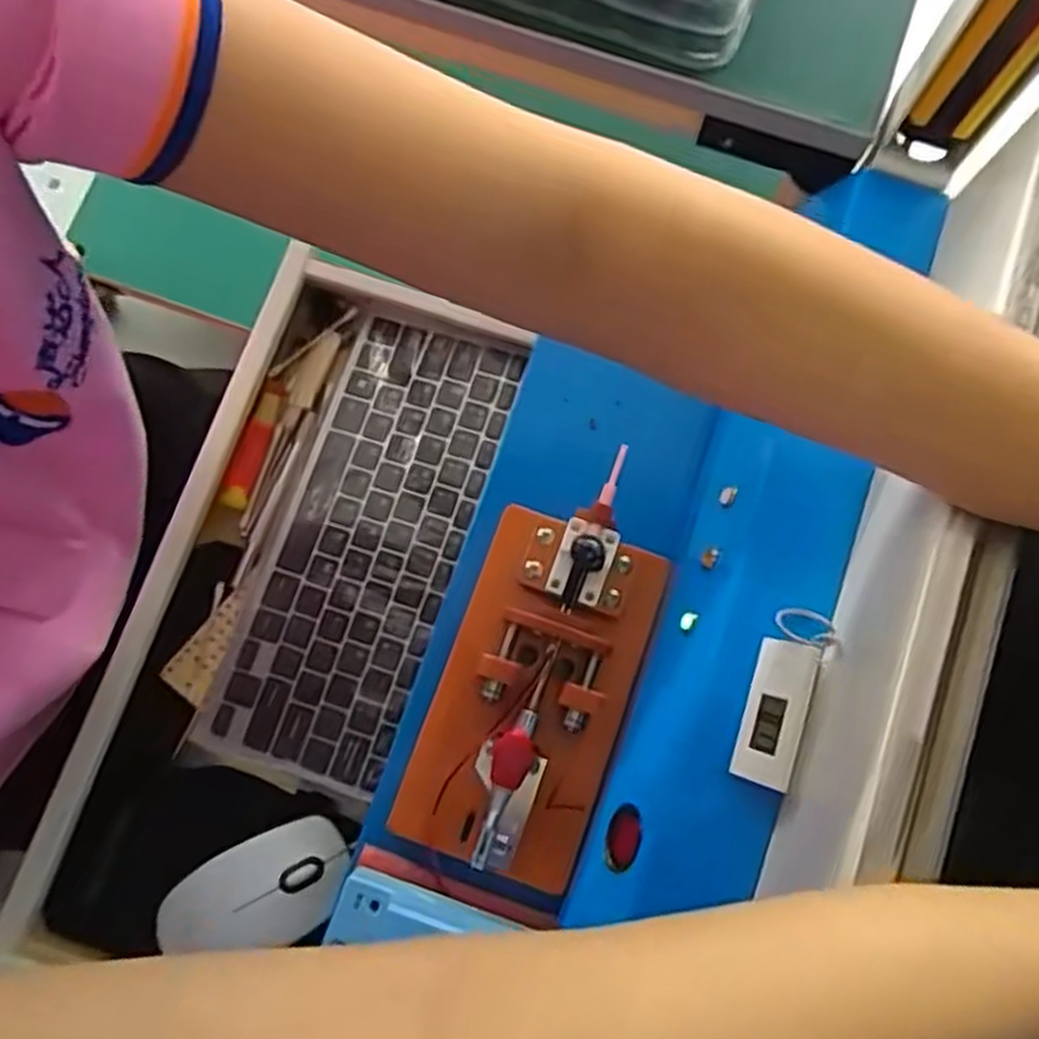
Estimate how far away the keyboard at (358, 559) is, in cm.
48.1
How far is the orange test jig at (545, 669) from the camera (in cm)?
38.3
